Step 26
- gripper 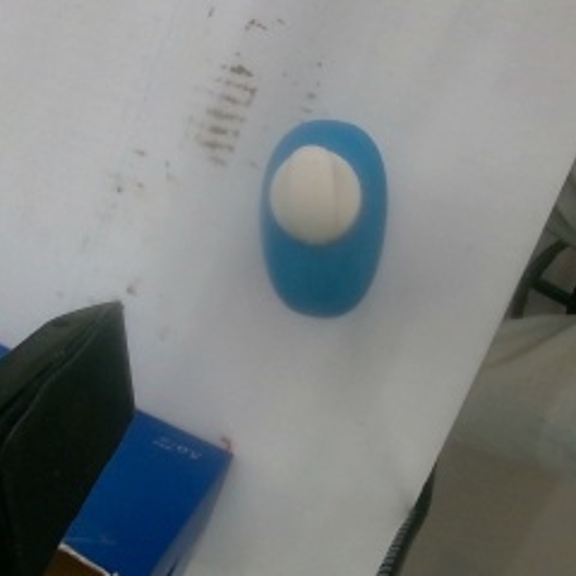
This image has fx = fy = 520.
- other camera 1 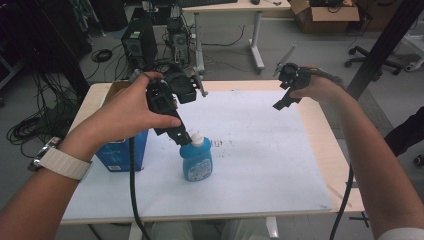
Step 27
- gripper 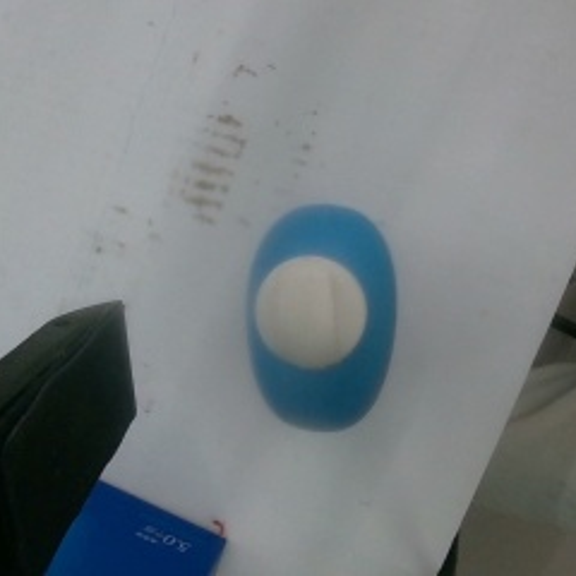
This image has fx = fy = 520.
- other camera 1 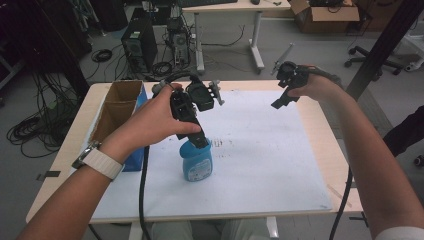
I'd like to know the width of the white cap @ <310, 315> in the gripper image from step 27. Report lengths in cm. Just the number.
3.2

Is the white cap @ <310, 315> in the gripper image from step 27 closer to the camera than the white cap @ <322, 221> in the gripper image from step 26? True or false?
true

